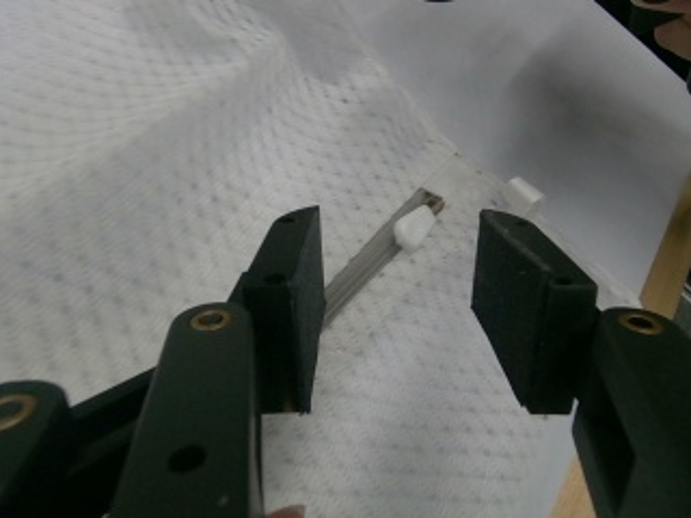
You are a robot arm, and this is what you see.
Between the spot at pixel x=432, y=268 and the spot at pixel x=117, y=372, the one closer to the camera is the spot at pixel x=117, y=372.
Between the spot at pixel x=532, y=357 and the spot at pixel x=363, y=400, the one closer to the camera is the spot at pixel x=532, y=357.
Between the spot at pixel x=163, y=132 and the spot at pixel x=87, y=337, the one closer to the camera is the spot at pixel x=87, y=337.
